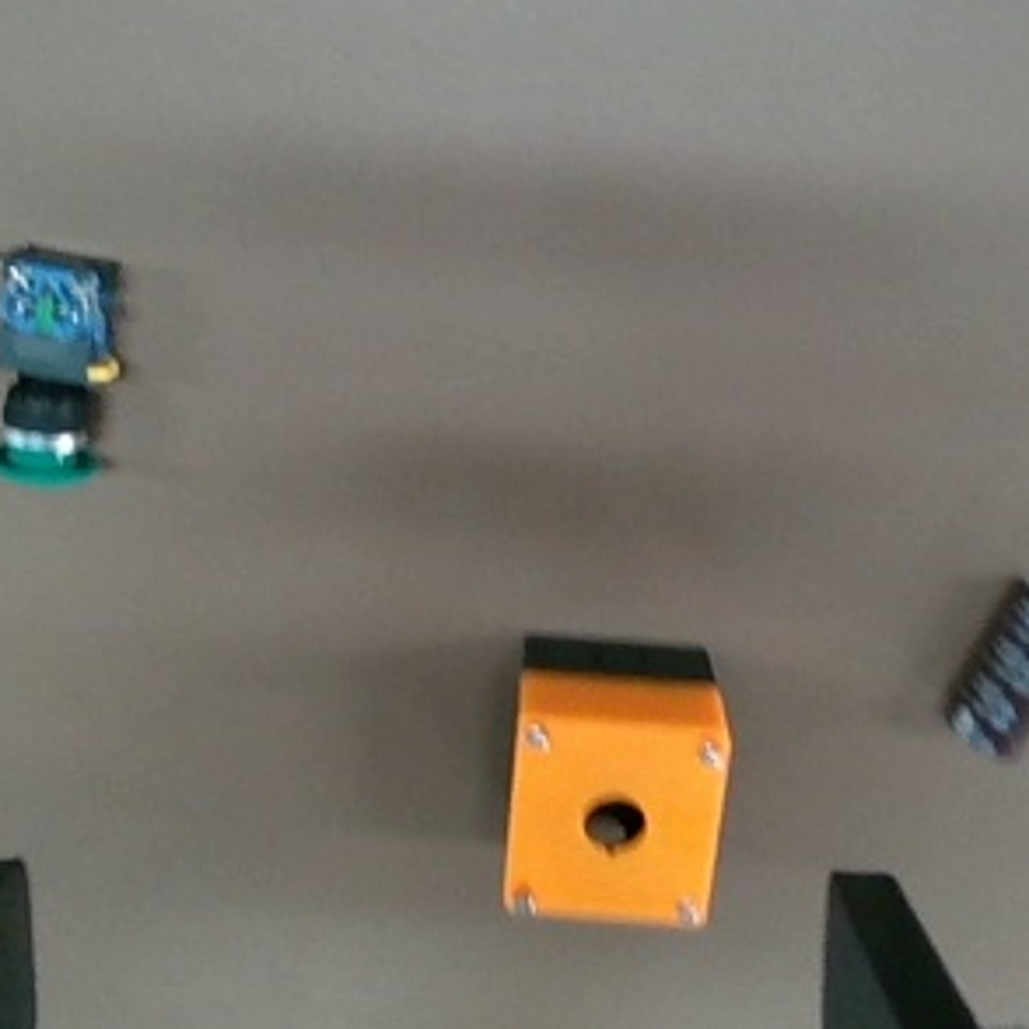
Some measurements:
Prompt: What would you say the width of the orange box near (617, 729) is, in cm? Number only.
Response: 7.2

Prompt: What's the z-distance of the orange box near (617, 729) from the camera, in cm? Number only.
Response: 45.8

